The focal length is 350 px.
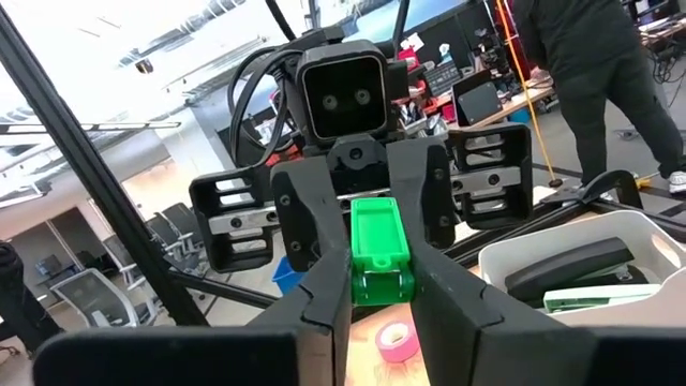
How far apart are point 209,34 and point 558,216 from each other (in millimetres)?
4587

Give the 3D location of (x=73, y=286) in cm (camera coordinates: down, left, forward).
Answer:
(77.6, 228.9, 289.6)

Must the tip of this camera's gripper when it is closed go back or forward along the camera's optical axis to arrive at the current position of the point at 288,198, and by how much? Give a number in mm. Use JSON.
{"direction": "forward", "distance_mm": 62}

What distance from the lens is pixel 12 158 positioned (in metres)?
4.355

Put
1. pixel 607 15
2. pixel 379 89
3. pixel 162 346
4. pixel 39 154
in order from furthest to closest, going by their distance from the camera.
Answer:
pixel 39 154 → pixel 607 15 → pixel 379 89 → pixel 162 346

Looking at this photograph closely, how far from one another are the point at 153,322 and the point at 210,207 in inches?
143.21

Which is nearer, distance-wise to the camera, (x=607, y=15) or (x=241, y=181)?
(x=241, y=181)

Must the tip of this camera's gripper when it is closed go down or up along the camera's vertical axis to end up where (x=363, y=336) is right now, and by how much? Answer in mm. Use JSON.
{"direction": "down", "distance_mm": 218}

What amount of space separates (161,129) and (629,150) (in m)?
5.339

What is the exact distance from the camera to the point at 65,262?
453.8 cm

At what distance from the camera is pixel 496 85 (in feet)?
8.261

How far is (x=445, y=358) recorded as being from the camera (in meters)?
0.073

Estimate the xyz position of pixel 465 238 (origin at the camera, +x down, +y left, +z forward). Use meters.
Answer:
(0.086, -0.238, 0.679)

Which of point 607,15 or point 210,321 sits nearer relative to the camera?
point 607,15

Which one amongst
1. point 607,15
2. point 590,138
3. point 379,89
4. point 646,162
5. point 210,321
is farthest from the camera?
point 210,321

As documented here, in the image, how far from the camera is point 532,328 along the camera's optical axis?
55 millimetres

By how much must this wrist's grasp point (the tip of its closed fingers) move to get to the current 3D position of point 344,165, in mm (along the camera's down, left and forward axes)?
(-35, 11, 83)

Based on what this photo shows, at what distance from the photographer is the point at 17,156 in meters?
4.366

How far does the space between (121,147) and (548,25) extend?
17.072ft

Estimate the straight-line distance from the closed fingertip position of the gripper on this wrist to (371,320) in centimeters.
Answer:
54.2

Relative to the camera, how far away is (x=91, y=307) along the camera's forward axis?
293.5 cm

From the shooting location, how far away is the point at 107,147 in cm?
482.2

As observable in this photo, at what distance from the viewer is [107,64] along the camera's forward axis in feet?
12.261

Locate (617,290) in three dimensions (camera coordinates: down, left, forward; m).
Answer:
(0.107, -0.306, 0.384)

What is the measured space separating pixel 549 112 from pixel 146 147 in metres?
5.513

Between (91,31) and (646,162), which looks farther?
(91,31)

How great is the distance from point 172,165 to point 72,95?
1.430 metres
